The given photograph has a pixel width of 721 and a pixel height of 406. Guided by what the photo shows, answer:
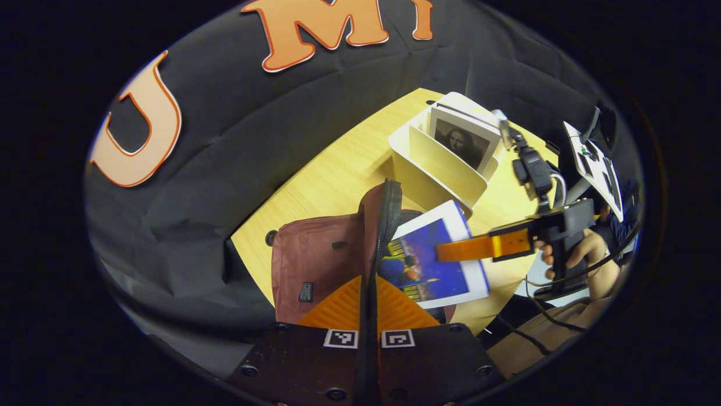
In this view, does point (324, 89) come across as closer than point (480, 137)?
No

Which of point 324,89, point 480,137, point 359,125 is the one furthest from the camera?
point 359,125

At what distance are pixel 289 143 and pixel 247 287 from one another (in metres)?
0.53

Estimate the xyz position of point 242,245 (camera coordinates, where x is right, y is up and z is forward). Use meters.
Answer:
(-0.399, -0.162, 0.526)

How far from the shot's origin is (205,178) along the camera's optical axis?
327mm

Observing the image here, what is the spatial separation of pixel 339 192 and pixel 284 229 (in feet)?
0.72

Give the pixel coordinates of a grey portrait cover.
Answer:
[462,141]

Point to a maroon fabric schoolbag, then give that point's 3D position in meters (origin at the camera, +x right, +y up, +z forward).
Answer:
(316, 260), at (-0.094, -0.140, 0.373)

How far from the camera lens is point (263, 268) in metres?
0.48

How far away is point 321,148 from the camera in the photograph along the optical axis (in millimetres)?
621

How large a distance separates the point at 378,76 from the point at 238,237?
802 mm

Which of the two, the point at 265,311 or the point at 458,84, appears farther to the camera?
the point at 458,84

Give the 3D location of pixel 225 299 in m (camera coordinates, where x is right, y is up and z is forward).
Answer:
(-0.434, -0.350, 0.400)

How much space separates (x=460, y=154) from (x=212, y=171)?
59.9 cm

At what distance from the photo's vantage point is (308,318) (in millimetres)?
81

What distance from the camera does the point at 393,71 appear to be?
0.53 meters

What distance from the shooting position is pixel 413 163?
0.36m

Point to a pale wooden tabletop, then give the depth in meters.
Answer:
(339, 167), 0.601 meters

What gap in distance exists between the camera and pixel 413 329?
0.213ft

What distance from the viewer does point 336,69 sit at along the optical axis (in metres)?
0.36
